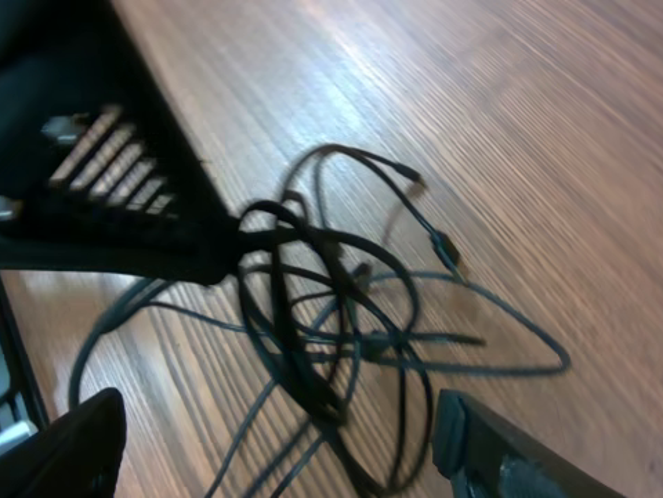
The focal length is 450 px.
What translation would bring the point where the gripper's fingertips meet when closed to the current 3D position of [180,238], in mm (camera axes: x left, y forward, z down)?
(31, 23, -37)

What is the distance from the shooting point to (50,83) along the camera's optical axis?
0.075m

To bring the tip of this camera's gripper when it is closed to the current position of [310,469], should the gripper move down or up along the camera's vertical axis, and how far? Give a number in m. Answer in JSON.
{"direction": "down", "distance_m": 0.108}

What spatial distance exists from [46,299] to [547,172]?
39.8 cm

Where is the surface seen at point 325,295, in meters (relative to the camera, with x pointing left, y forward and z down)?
(0.005, 0.311, 0.032)

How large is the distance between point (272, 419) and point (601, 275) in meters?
0.225

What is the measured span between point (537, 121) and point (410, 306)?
0.151 metres

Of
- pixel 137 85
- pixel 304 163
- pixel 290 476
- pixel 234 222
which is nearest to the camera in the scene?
pixel 137 85

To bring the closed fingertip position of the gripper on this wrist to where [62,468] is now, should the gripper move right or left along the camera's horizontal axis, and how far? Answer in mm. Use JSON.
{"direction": "left", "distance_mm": 31}

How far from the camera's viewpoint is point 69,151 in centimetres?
8.6

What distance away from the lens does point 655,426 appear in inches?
10.29

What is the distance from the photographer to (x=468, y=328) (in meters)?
0.291

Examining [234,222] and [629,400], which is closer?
[234,222]

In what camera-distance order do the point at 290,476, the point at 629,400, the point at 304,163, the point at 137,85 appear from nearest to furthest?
1. the point at 137,85
2. the point at 629,400
3. the point at 290,476
4. the point at 304,163

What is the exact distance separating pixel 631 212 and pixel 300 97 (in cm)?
23.8

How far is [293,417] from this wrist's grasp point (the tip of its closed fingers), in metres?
0.218

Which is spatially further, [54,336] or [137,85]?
[54,336]

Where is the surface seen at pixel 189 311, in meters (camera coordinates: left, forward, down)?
(0.108, 0.331, 0.048)

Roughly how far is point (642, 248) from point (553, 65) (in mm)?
135

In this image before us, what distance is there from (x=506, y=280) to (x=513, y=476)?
9.40 inches

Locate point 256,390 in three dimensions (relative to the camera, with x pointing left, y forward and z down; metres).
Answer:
(0.053, 0.307, 0.098)

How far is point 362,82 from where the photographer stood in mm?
347

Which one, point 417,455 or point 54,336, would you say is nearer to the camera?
point 417,455

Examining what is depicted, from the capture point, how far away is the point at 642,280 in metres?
0.280

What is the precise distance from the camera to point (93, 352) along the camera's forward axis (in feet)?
1.111

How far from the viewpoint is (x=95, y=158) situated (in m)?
0.095

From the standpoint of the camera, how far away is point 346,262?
316mm
